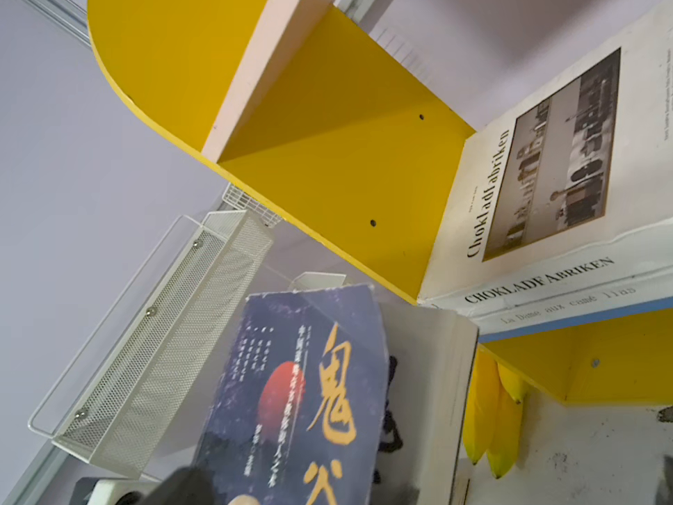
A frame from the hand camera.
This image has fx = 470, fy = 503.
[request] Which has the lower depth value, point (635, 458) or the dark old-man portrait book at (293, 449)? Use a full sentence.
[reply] Of point (635, 458) and the dark old-man portrait book at (293, 449), the shallower in depth is the dark old-man portrait book at (293, 449).
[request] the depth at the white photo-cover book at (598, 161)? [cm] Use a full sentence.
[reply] Looking through the camera, the white photo-cover book at (598, 161) is about 27.0 centimetres away.
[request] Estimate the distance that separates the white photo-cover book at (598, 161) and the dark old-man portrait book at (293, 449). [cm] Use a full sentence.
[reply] The direct distance between the white photo-cover book at (598, 161) and the dark old-man portrait book at (293, 449) works out to 23.3 centimetres.
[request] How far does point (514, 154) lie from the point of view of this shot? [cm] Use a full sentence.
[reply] Point (514, 154) is at a depth of 36.9 centimetres.
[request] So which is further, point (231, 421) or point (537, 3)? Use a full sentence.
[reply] Seen from the camera, of point (231, 421) and point (537, 3) the further one is point (537, 3).
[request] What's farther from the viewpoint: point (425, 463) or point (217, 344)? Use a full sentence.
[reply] Of point (425, 463) and point (217, 344), the one sitting further away is point (217, 344).
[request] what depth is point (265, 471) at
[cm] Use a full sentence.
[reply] From where the picture was taken, point (265, 471) is about 23.5 centimetres away.
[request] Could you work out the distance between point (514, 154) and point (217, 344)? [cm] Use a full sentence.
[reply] distance from point (514, 154) to point (217, 344) is roughly 47.6 centimetres
